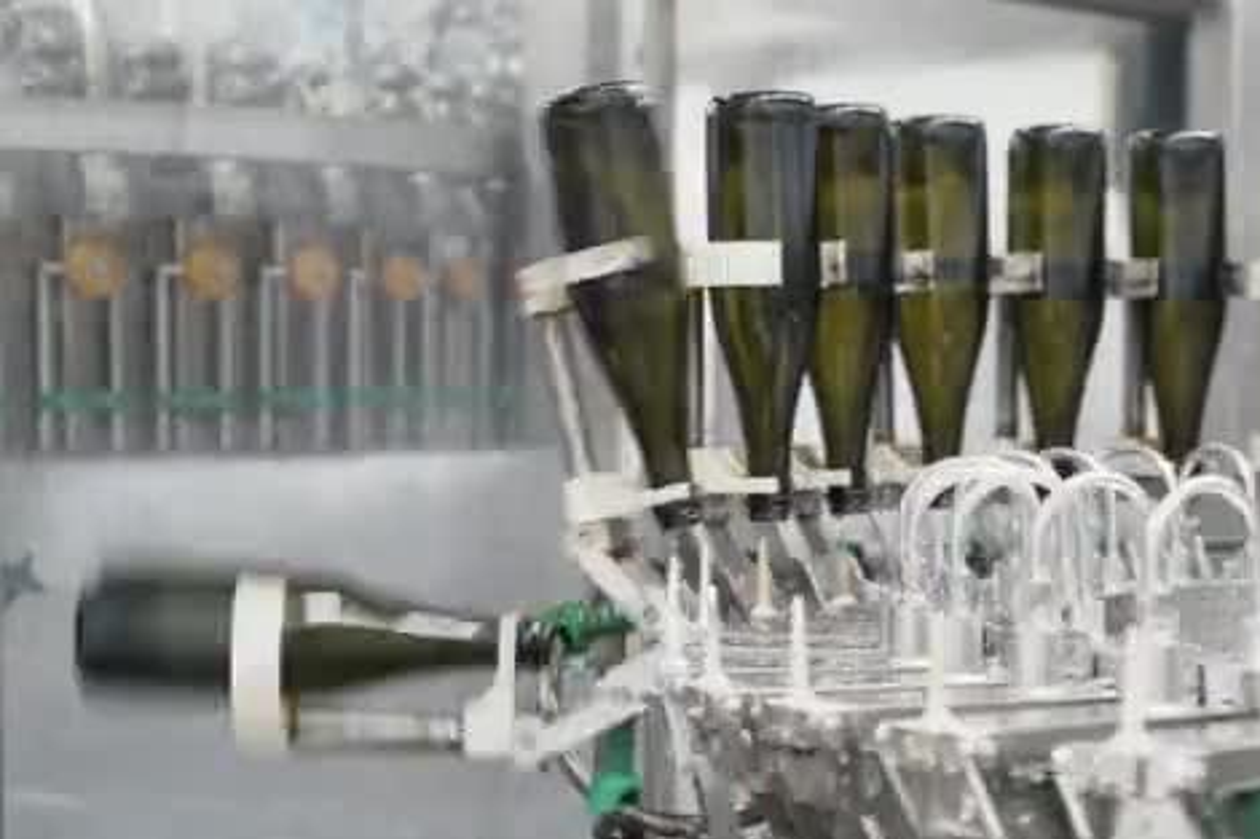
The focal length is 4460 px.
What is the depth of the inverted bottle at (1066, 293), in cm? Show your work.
Edges: (1058, 125), (1054, 447)
True size ≈ 28.2 cm
Apparent size = sqrt((1058 - 1054)^2 + (447 - 125)^2) = 322 px
Depth = focal length * true size / apparent size = 4460 * 28.2 / 322 = 390.6 cm
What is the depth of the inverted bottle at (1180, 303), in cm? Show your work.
Edges: (1170, 132), (1180, 463)
True size ≈ 30.0 cm
Apparent size = sqrt((1180 - 1170)^2 + (463 - 132)^2) = 331 px
Depth = focal length * true size / apparent size = 4460 * 30.0 / 331 = 404.2 cm
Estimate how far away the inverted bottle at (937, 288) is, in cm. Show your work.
Edges: (941, 114), (939, 460)
True size ≈ 29.6 cm
Apparent size = sqrt((941 - 939)^2 + (460 - 114)^2) = 346 px
Depth = focal length * true size / apparent size = 4460 * 29.6 / 346 = 381.5 cm
